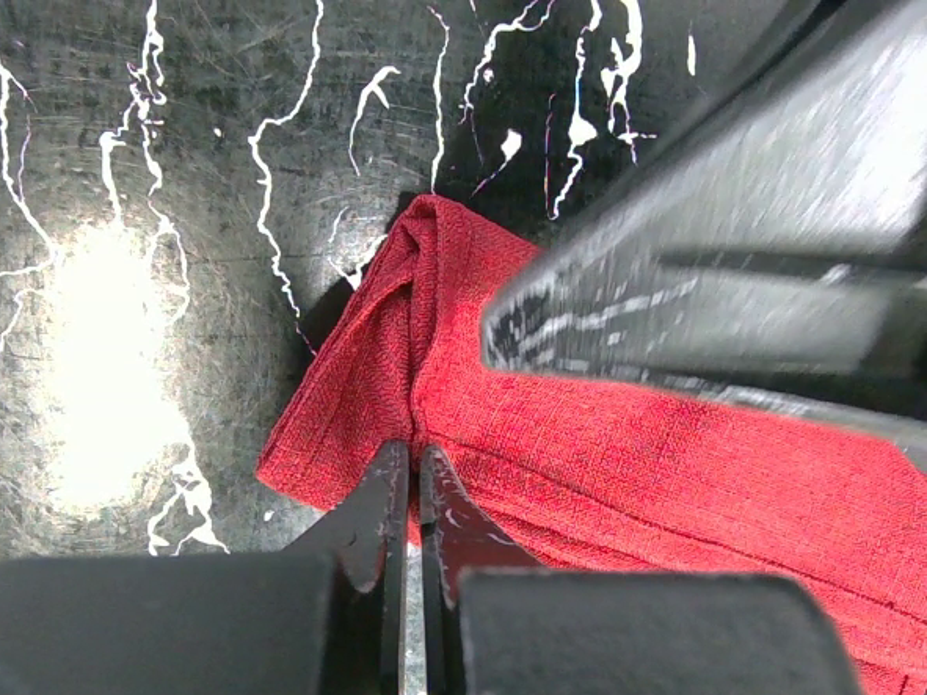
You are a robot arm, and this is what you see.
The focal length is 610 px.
(1) distance left right from fingers to the red napkin located at x=604, y=474?
(A) right 5.3 cm
(B) left 5.3 cm
Solution: A
(2) How far away along the pointing direction is the red napkin located at x=604, y=474 from the gripper fingertips?
Solution: 1.2 cm
